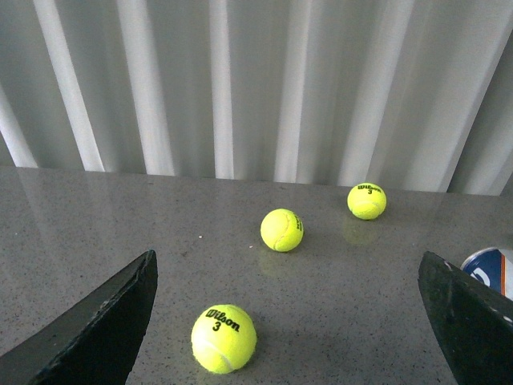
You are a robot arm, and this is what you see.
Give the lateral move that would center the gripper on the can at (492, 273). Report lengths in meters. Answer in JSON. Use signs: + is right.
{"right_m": 0.248}
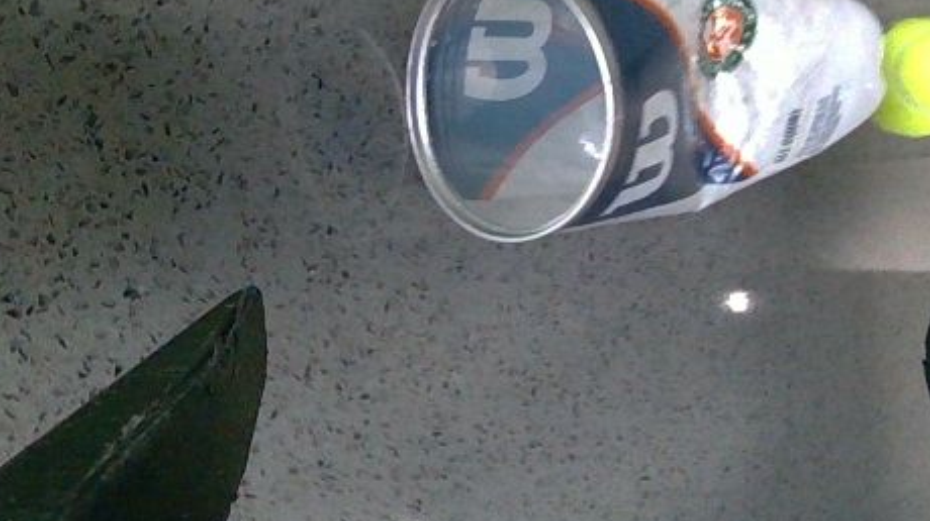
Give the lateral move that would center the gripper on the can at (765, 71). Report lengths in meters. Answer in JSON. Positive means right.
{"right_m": 0.068}
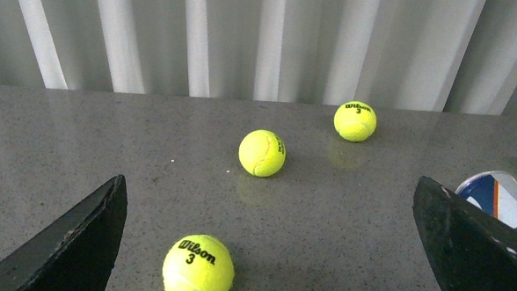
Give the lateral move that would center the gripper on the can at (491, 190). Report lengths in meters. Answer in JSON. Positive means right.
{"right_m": 0.231}
